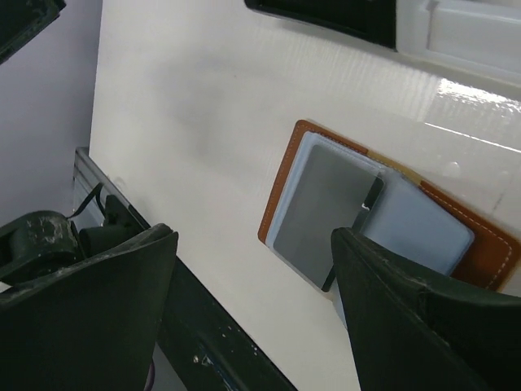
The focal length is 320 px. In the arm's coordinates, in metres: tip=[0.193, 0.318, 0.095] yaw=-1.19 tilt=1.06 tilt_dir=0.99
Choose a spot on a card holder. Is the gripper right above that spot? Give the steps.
Card holder: at (487, 264)
Spot straight below the gripper: (342, 216)
Offset right in the image ≈ 0.077 m
Offset up in the image ≈ -0.016 m
Image right, in the arm's axes = (cos(yaw), sin(yaw)) = (cos(-1.19), sin(-1.19)) = (0.372, -0.928)
Image up, in the arm's axes = (-sin(yaw), cos(yaw)) = (0.928, 0.372)
Move = offset right × image right + offset up × image up = 0.077 × (0.372, -0.928) + (-0.016) × (0.928, 0.372) = (0.014, -0.077) m
New position = tip + move = (0.193, 0.318) + (0.014, -0.077) = (0.207, 0.241) m
Distance to move = √(0.014² + (-0.077)²) = 0.078 m
Lined up (within 0.02 m)? 0.078 ≥ 0.02, so no
